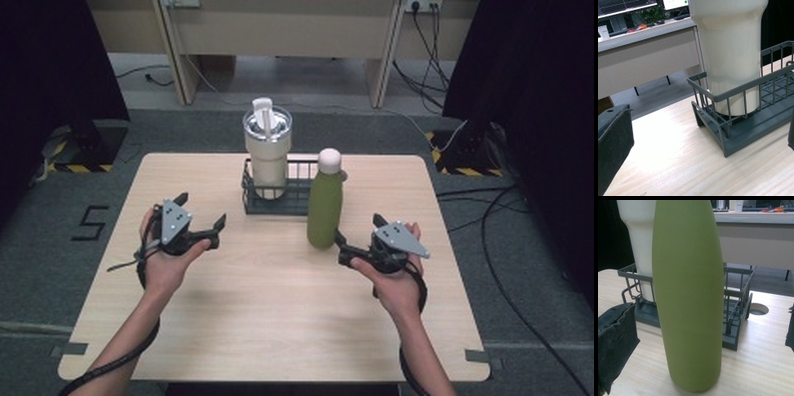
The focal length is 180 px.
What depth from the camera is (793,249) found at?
133.6 cm

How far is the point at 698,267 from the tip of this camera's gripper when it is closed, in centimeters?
4.2

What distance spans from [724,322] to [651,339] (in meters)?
0.132

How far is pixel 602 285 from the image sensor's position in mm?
520

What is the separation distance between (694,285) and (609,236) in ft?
5.330

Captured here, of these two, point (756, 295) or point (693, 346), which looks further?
point (756, 295)

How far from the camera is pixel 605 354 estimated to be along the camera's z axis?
6.6cm

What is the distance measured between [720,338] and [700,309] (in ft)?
0.199

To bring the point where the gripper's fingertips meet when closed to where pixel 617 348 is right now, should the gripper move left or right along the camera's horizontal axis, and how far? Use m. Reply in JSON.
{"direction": "left", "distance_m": 0.041}

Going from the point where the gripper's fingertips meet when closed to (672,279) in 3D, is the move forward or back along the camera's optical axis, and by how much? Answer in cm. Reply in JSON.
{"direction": "forward", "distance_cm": 3.3}

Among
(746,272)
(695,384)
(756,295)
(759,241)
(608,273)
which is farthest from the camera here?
(759,241)

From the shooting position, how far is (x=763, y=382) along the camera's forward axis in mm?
234

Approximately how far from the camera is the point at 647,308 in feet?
1.187

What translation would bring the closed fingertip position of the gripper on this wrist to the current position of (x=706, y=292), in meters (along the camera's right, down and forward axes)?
(0.001, -0.011, 0.041)

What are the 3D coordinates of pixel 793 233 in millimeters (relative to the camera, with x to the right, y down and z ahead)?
(707, -471, 1282)

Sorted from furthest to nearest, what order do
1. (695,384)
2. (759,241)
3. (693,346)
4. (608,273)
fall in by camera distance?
1. (759,241)
2. (608,273)
3. (695,384)
4. (693,346)

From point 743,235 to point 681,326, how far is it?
144.0 cm

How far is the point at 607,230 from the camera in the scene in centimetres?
147.2

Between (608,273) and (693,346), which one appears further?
(608,273)

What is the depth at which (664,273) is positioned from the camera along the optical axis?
0.146 m

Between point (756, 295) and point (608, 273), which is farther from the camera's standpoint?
point (608, 273)

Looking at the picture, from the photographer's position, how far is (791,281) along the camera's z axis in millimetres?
1967

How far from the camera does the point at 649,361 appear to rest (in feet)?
0.880

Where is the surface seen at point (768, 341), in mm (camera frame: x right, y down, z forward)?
(122, 74, 300)

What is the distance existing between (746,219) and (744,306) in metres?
1.275

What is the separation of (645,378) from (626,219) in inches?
9.02

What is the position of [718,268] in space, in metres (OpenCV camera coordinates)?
(0.019, -0.025, 0.152)
